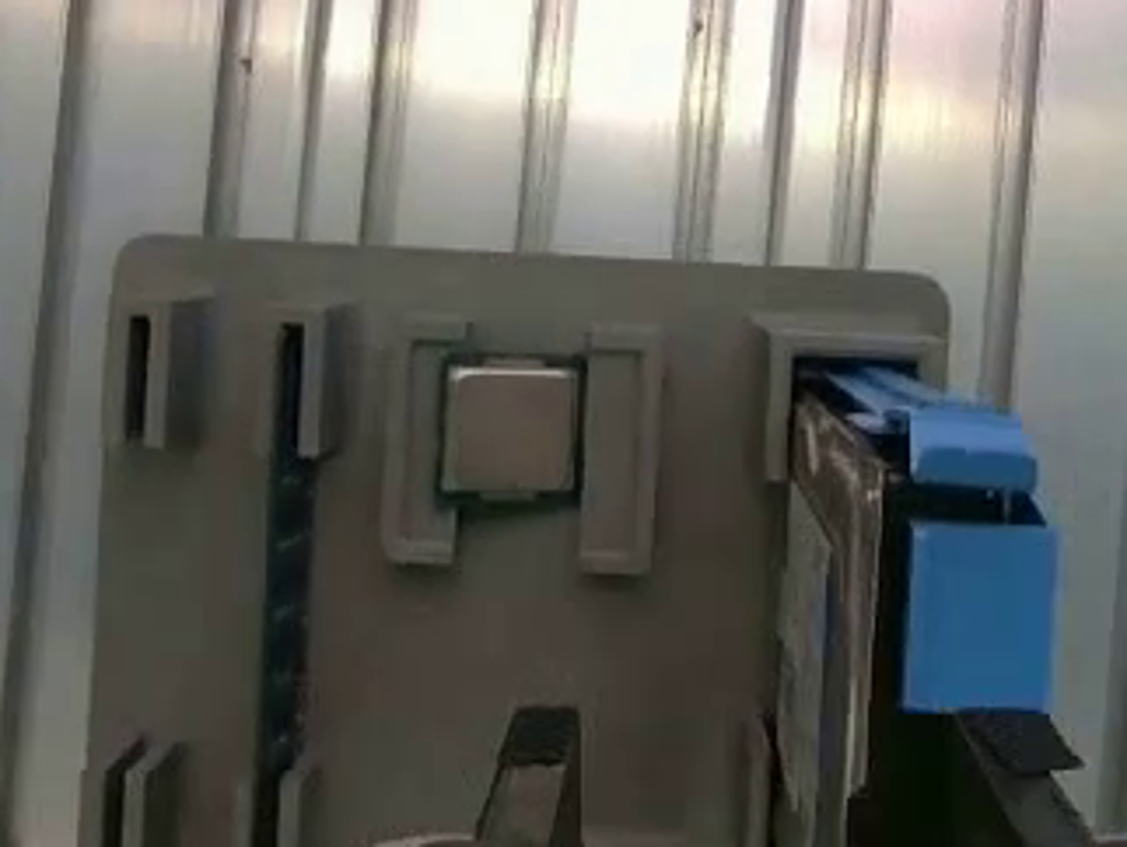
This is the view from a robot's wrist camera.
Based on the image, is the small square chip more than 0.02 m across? Yes.
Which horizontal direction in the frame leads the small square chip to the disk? right
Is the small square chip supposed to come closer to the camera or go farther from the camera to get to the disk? closer
